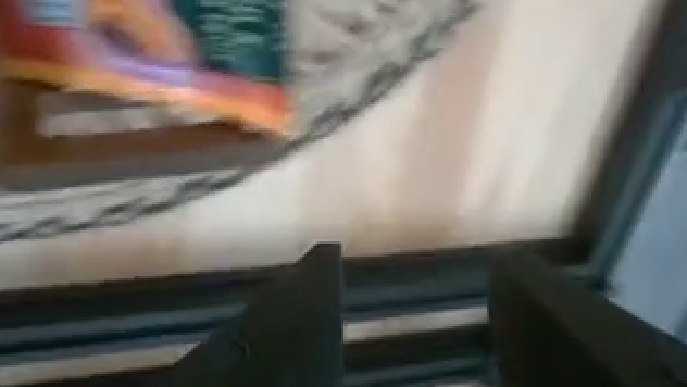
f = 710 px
viewer distance to point (603, 255): 33.4 cm
viewer distance to point (529, 96): 28.1 cm
viewer distance to point (318, 116): 25.5 cm
viewer distance to point (659, 342): 7.4 cm
viewer distance to point (461, 131): 28.2 cm
